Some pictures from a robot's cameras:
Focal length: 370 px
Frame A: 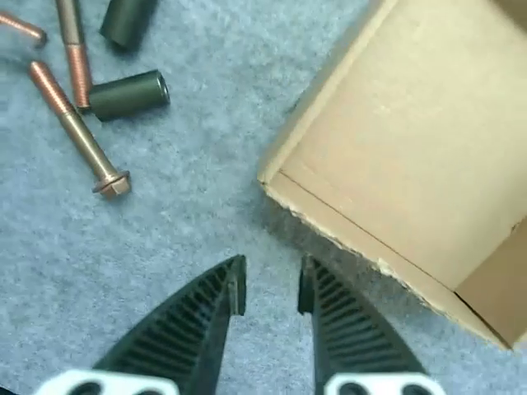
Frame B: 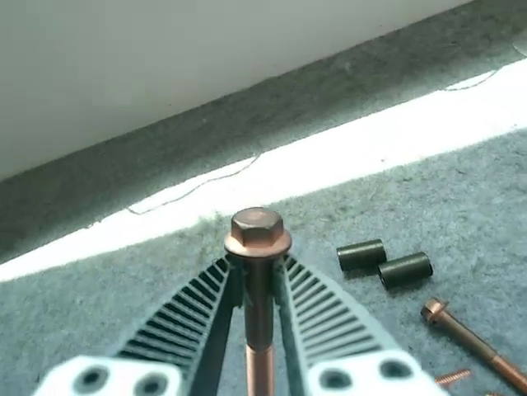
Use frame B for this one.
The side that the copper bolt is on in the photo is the right.
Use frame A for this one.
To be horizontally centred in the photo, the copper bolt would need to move right.
